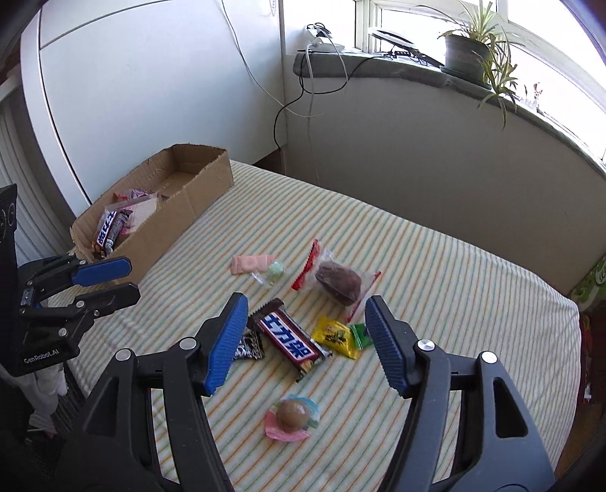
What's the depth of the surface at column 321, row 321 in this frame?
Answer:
Approx. 20.7 centimetres
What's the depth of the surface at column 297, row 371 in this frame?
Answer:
Approx. 17.9 centimetres
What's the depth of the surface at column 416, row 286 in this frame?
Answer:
Approx. 23.1 centimetres
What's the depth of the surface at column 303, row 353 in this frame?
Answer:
Approx. 17.3 centimetres
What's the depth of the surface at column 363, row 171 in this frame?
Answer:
Approx. 62.8 centimetres
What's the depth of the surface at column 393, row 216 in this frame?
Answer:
Approx. 30.6 centimetres
